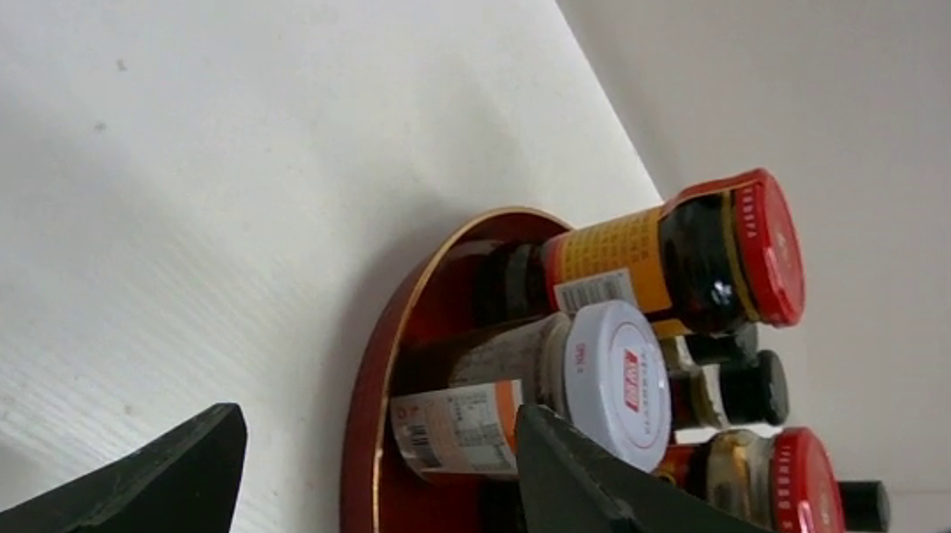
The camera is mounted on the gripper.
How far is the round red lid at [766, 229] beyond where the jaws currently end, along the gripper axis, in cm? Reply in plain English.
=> 11.5 cm in the pointing direction.
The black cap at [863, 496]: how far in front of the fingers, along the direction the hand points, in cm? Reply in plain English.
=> 5.7 cm or so.
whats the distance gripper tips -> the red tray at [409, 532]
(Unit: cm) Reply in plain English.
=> 14.4 cm in a straight line.
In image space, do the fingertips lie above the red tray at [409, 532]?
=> Yes.
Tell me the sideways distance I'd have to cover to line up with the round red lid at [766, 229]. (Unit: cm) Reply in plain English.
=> It comes to 14.4 cm right.
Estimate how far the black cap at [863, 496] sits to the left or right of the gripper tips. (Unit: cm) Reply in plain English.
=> From here, 21.2 cm right.
